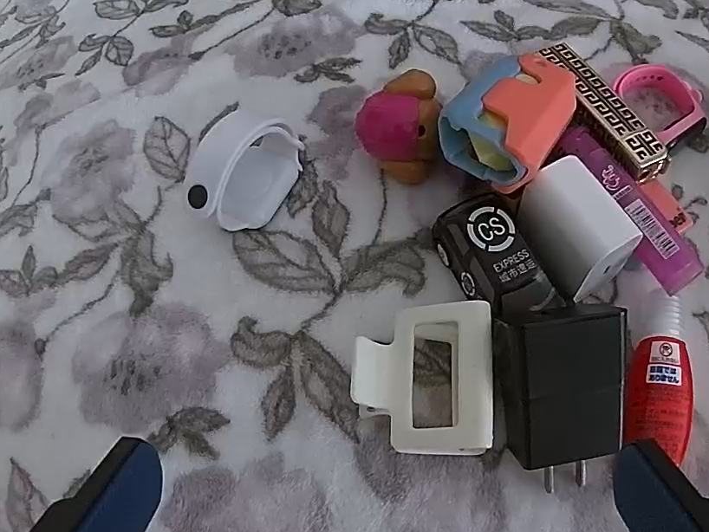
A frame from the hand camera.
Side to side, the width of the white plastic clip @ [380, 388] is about 5 centimetres.
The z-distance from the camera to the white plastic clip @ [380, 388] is 18 centimetres.
